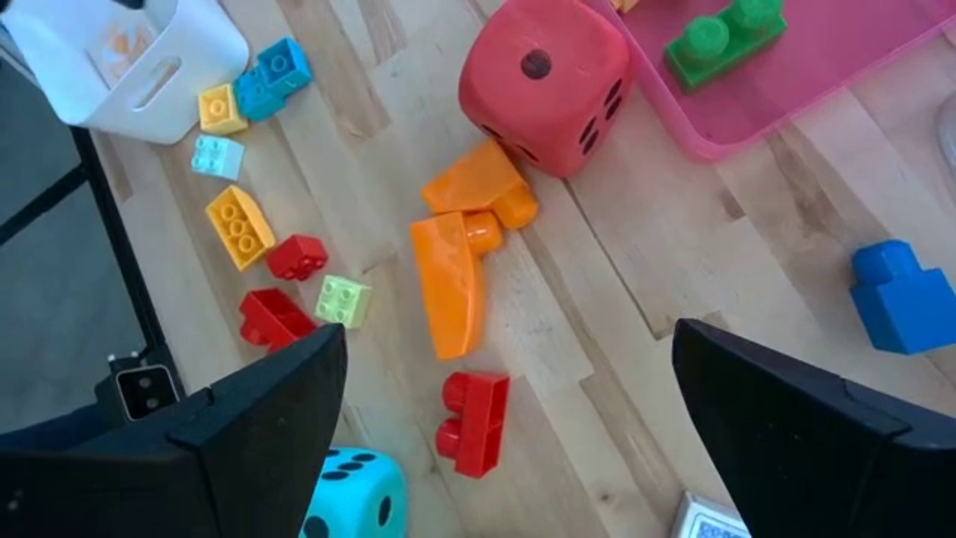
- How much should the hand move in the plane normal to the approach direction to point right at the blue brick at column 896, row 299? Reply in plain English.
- The sideways and vertical offset from the gripper's axis to the blue brick at column 896, row 299 is 0.211 metres right and 0.049 metres down.
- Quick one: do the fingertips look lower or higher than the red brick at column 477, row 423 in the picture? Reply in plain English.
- The fingertips are higher in the picture.
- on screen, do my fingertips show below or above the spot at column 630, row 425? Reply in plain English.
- In the camera image, the fingertips are above the spot at column 630, row 425.
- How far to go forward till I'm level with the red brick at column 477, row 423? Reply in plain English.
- Measured along the approach axis, the fingertips are short of the red brick at column 477, row 423 by 0.161 metres.
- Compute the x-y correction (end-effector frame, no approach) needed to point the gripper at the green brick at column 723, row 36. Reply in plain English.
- In the plane at right angles to the fingers, the tool must move to align with the green brick at column 723, row 36 by 0.132 metres right and 0.083 metres up.
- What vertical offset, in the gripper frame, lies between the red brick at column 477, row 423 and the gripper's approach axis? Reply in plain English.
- To line the gripper up with the red brick at column 477, row 423 in its own frame, it must move 0.147 metres down.
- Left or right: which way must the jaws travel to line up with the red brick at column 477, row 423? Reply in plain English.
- With respect to the fingers, the red brick at column 477, row 423 is located on the left.
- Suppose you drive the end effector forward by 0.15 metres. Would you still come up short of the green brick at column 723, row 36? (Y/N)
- Y
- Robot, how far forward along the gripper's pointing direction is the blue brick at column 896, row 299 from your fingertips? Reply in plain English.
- The approach-axis offset between the TCP and the blue brick at column 896, row 299 is 0.136 metres.
